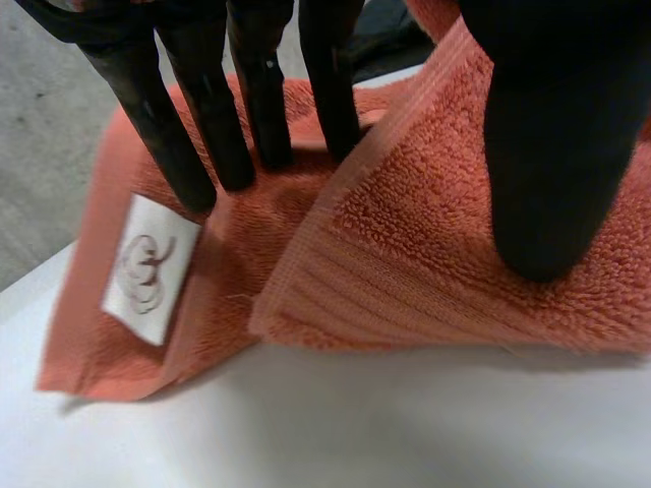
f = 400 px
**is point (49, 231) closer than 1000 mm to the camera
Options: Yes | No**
Yes

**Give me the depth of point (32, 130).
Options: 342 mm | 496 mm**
496 mm

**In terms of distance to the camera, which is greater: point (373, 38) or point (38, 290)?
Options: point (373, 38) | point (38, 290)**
point (373, 38)

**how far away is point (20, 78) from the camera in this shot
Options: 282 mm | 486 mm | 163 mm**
486 mm

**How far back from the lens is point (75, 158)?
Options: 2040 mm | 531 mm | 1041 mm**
531 mm

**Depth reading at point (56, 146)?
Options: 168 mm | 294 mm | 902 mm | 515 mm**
515 mm

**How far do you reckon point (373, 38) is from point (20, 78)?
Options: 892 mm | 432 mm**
432 mm

